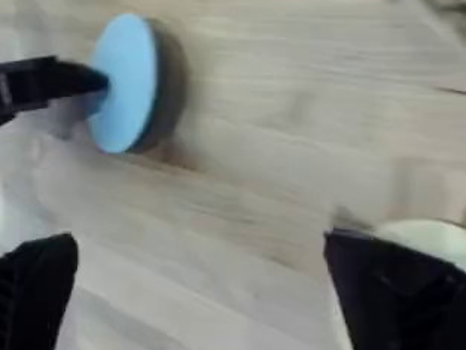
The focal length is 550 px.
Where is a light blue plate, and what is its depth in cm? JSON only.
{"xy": [125, 48], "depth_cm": 45.3}
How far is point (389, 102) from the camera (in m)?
0.342
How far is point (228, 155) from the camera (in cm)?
41.4
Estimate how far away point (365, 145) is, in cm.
35.1
